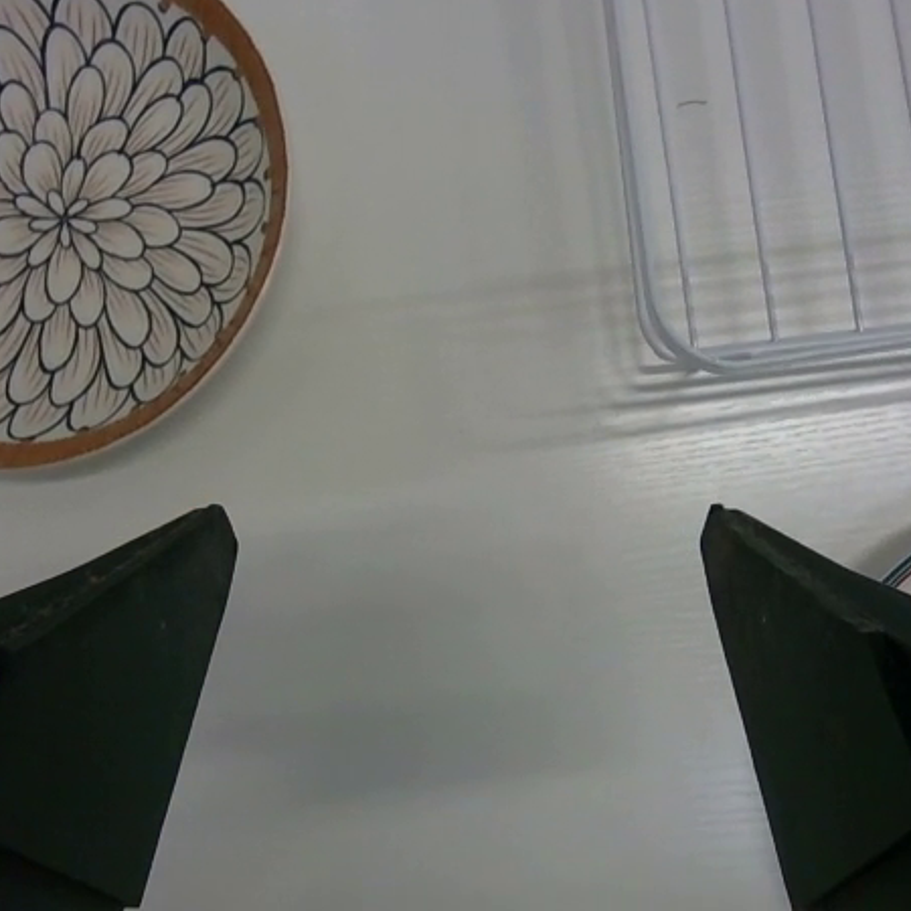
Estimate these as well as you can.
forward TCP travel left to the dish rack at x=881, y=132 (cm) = 20.4
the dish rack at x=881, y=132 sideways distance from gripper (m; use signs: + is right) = 0.159
